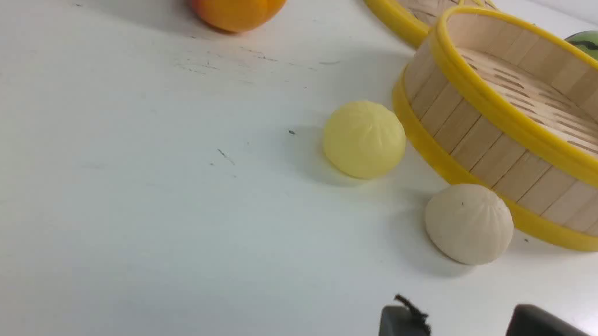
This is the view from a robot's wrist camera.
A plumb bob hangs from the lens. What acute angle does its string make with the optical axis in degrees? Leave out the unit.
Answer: 54
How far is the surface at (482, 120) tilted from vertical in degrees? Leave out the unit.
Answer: 3
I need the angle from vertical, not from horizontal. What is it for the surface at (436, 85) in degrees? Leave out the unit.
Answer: 2
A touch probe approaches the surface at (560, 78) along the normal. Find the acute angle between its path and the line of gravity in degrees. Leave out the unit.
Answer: 78
